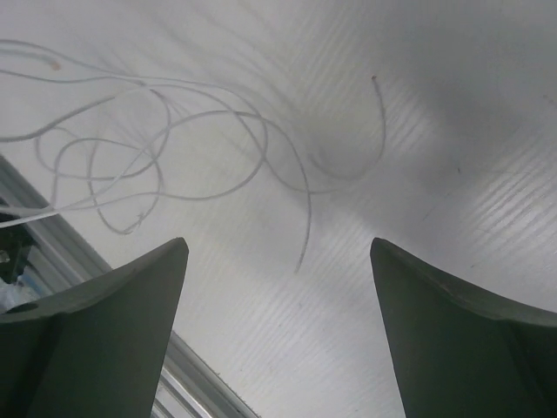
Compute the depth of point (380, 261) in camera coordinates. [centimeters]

approx. 13.8 cm

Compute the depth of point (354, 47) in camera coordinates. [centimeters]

approx. 16.9 cm

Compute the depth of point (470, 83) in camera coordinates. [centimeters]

approx. 15.3 cm

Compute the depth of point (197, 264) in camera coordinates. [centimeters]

approx. 24.5 cm

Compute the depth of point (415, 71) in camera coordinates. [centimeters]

approx. 16.1 cm

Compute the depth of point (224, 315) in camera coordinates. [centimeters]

approx. 24.6 cm

